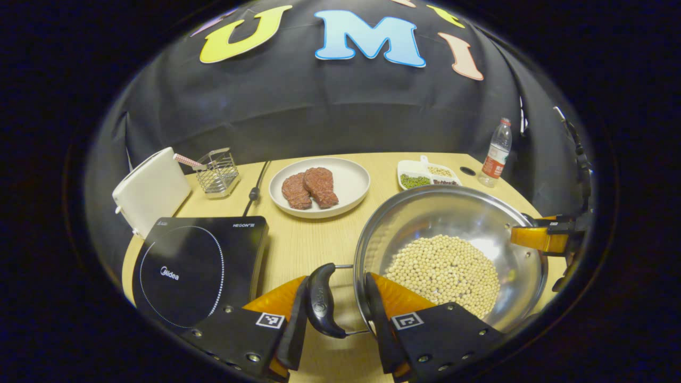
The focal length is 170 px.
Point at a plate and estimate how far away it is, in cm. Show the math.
Position in the image: (351, 183)
Opposite edges: (268, 188), (368, 188)
Apparent span = 368 − 268 = 100 px
Real span ≈ 22.3 cm
Depth = focal length × real span / apparent span = 170 × 22.3 / 100 = 37.9 cm
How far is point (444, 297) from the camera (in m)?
0.147
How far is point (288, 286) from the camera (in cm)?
11.2
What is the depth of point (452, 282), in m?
0.164
